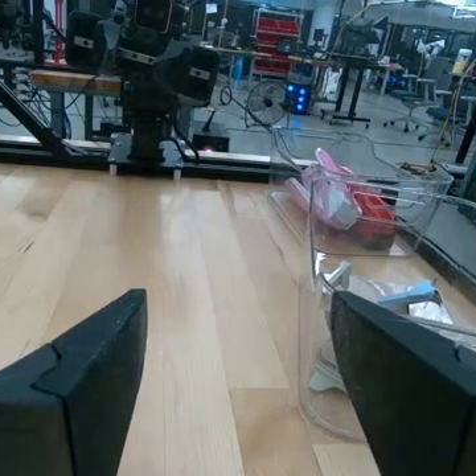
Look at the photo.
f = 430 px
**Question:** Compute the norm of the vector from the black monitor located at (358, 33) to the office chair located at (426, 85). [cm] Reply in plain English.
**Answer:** That's roughly 87.1 centimeters.

